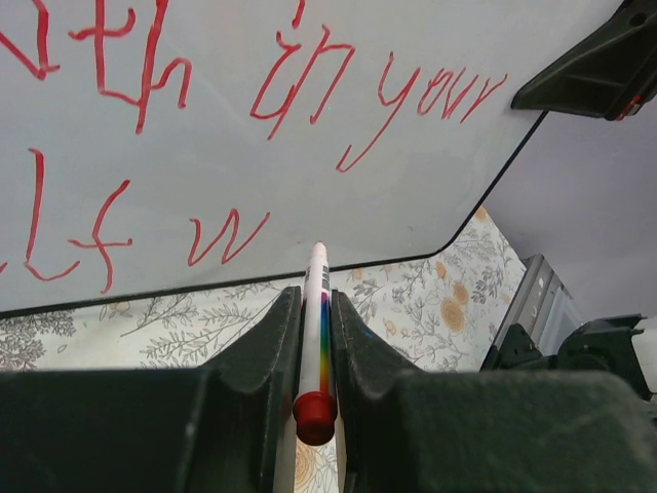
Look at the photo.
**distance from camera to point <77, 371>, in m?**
That's 0.034 m.

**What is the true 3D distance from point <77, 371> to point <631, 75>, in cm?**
About 35.6 cm apart.

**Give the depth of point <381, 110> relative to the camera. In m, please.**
About 0.211 m.

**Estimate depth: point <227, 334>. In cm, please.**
Close to 29.3 cm.

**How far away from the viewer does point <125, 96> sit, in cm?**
It's 14.8 cm away.

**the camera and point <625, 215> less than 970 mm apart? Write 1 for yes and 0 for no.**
1

